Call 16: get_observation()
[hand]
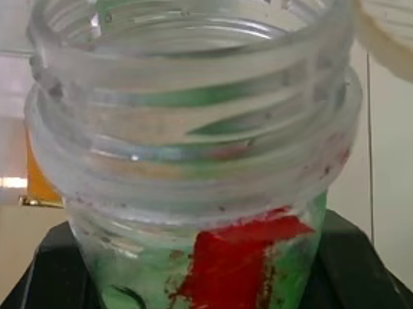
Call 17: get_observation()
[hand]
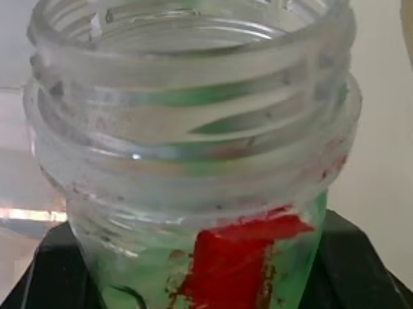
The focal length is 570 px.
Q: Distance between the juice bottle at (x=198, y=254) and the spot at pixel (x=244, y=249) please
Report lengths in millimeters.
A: Going straight from the juice bottle at (x=198, y=254) to the spot at pixel (x=244, y=249) covers 5mm.
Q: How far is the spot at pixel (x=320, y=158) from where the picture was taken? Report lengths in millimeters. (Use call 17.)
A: The spot at pixel (x=320, y=158) lies at roughly 66mm from the camera.
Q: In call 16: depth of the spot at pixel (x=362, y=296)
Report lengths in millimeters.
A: Looking through the camera, the spot at pixel (x=362, y=296) is about 67mm away.
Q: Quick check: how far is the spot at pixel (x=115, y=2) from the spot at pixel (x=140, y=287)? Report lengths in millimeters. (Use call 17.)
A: Straight-line distance, the spot at pixel (x=115, y=2) to the spot at pixel (x=140, y=287): 39mm.
